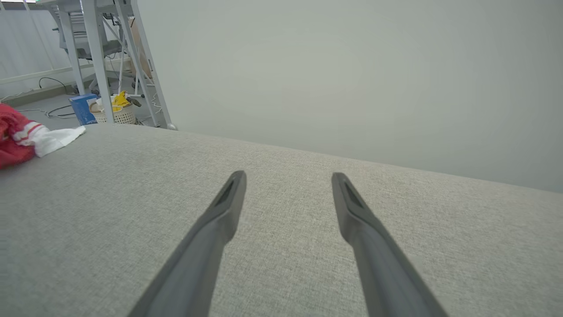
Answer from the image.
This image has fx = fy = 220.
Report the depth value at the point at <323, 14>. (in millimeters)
418 millimeters
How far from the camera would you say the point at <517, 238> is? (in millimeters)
182 millimeters
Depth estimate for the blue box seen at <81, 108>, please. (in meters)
1.405 meters
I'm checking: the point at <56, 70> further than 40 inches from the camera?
yes
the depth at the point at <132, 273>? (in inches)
6.3 inches
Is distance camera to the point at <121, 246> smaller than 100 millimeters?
no
